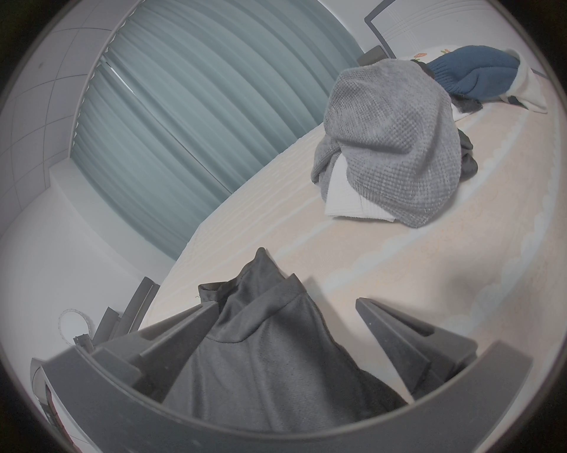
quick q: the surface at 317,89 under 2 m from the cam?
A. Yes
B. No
A. Yes
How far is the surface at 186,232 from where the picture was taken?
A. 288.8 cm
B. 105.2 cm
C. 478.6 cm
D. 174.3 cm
D. 174.3 cm
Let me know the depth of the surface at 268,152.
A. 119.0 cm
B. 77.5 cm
A. 119.0 cm
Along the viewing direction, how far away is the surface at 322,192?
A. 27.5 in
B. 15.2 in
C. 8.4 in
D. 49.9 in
C. 8.4 in
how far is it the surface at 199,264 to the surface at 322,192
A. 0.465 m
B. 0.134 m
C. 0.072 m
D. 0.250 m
A. 0.465 m
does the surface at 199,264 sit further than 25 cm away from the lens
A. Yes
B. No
A. Yes
